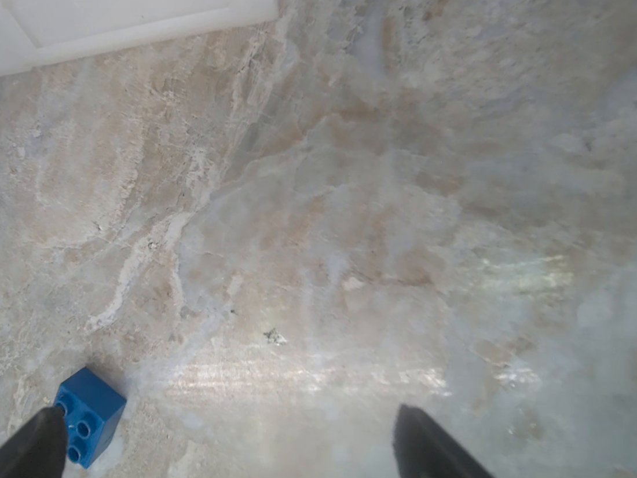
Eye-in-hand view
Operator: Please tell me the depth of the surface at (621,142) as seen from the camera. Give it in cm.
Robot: It's 15.5 cm away.
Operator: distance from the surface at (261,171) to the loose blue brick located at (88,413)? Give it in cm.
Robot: About 14.5 cm, straight-line.
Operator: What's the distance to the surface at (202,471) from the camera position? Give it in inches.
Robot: The surface at (202,471) sits about 8.0 in away.
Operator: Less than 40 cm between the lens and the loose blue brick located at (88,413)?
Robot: yes
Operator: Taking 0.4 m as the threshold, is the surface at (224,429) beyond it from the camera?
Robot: no
